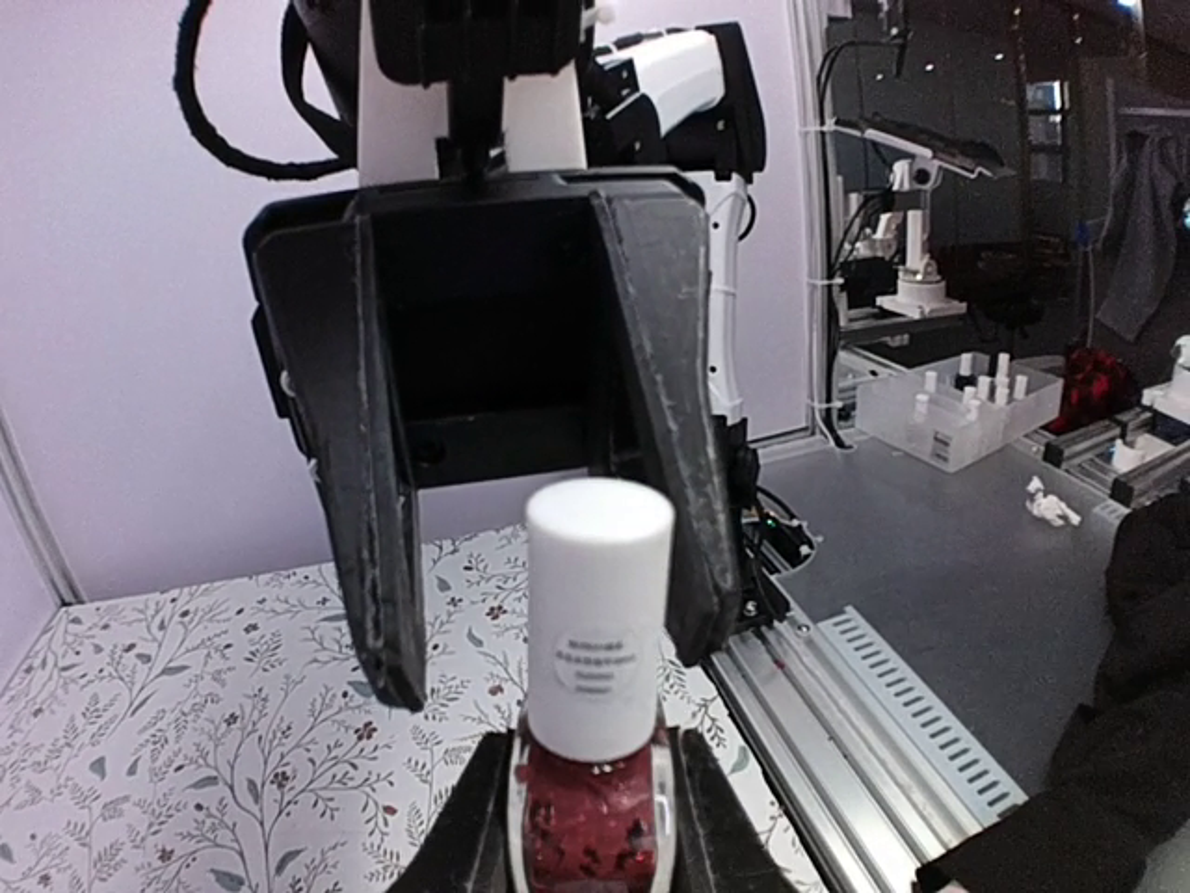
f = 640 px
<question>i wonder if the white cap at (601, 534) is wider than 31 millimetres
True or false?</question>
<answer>False</answer>
